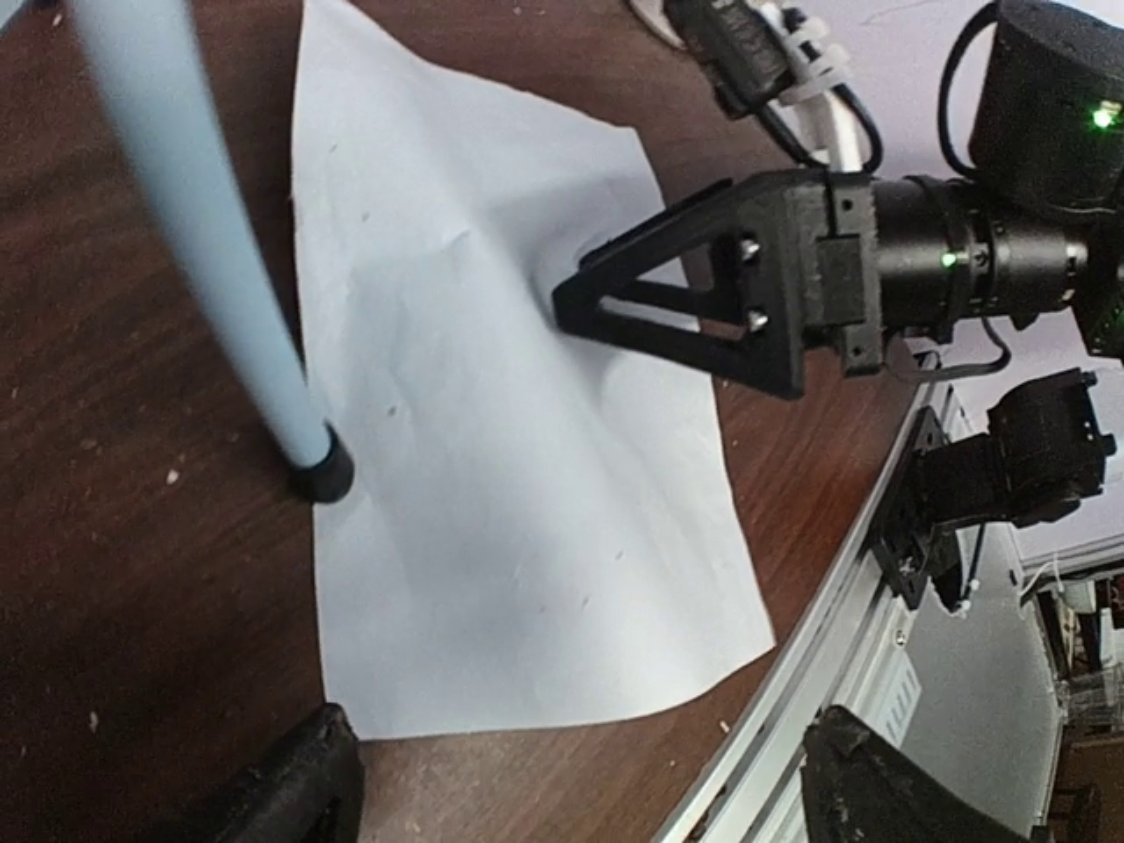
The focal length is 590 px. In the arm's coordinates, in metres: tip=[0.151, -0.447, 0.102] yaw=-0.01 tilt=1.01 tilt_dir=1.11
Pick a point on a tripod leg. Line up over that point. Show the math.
Tripod leg: at (143, 51)
Going straight down, the gripper lands at: (412, 720)
Gap right in the picture ≈ -0.089 m
Gap up in the picture ≈ 0.065 m
Picture right, in the arm's axes = (cos(yaw), sin(yaw)) = (cos(-0.01), sin(-0.01)) = (1.000, -0.010)
Picture up, in the arm's axes = (-sin(yaw), cos(yaw)) = (0.010, 1.000)
Move = gap right * picture right + gap up * picture up = -0.089 * (1.000, -0.010) + 0.065 * (0.010, 1.000) = (-0.088, 0.066) m
Goal = tip + move = (0.151, -0.447) + (-0.088, 0.066) = (0.063, -0.381) m
Length of the move = sqrt((-0.088)^2 + 0.066^2) = 0.110 m
Lined up before the move (within 0.02 m)? 0.110 >= 0.02, so no
